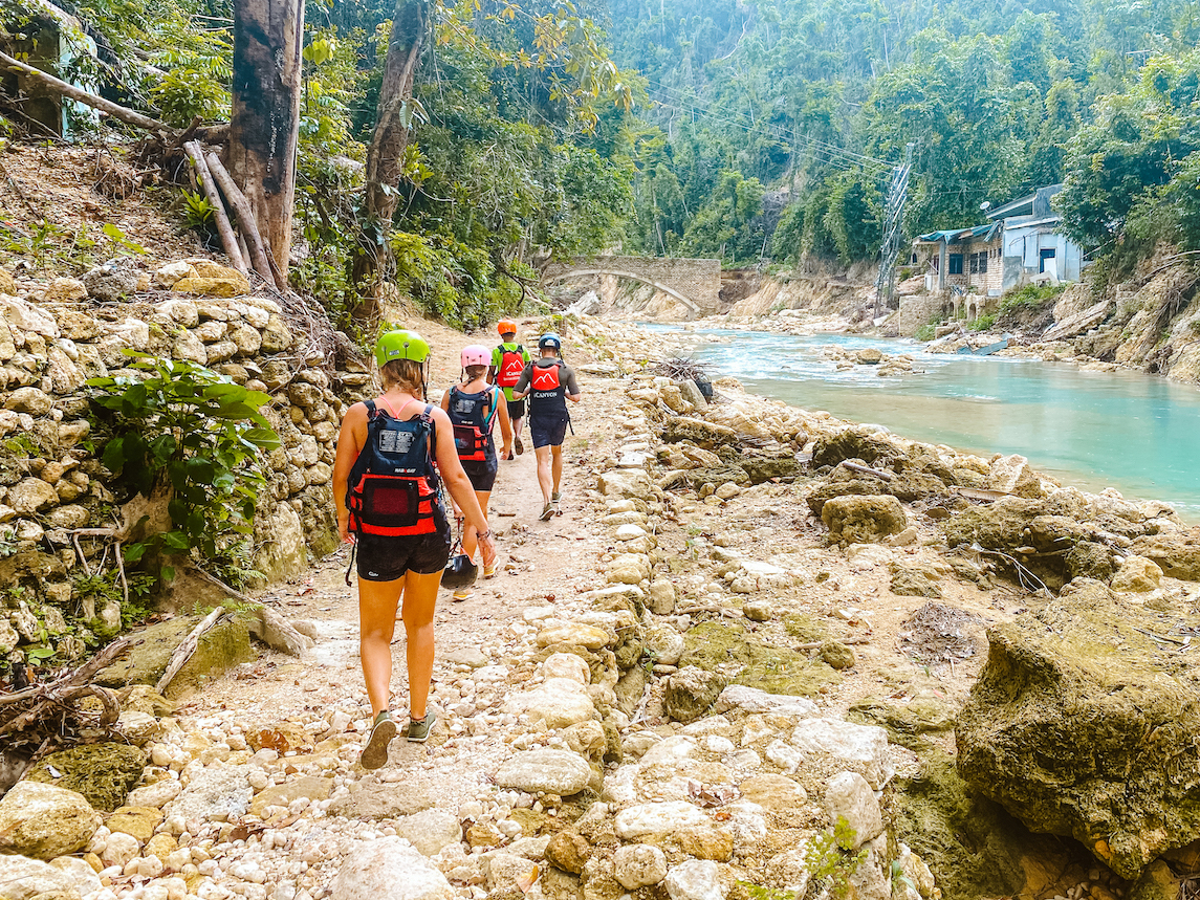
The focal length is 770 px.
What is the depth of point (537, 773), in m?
2.82
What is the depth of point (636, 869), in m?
2.13
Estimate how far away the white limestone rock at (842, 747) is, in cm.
284.6
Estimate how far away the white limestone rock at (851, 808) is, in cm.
244.9
